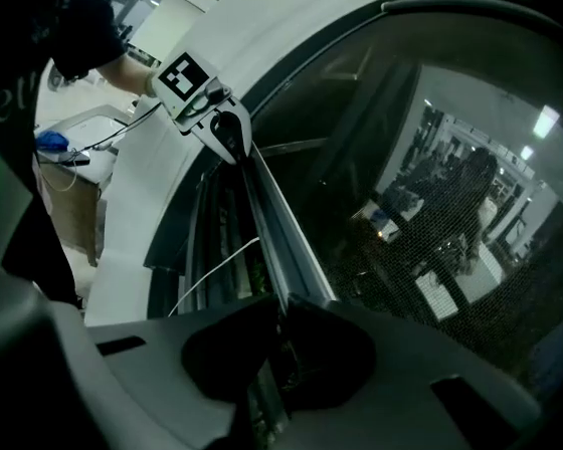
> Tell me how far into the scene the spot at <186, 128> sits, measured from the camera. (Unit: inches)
About 7.6 inches.
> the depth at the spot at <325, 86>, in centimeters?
30.9 centimeters.
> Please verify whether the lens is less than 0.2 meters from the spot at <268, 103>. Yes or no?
No.
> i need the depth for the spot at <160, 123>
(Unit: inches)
The spot at <160, 123> sits about 11.9 inches away.
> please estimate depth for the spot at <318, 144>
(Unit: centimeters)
43.3 centimeters.
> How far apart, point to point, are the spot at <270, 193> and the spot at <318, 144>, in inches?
~14.5 inches
